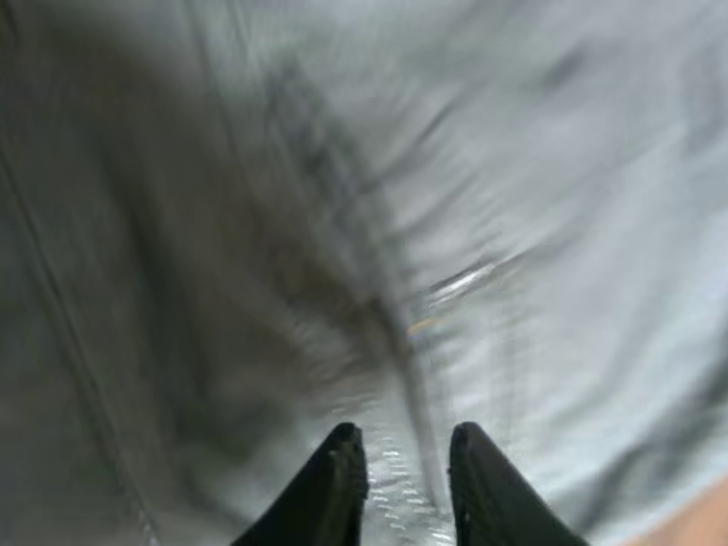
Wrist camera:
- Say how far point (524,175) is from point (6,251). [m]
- about 0.14m
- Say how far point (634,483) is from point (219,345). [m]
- about 0.17m
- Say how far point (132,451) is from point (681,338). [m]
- about 0.19m
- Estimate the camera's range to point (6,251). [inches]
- about 5in
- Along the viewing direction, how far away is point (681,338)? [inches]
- about 7in
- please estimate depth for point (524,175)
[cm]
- about 16cm
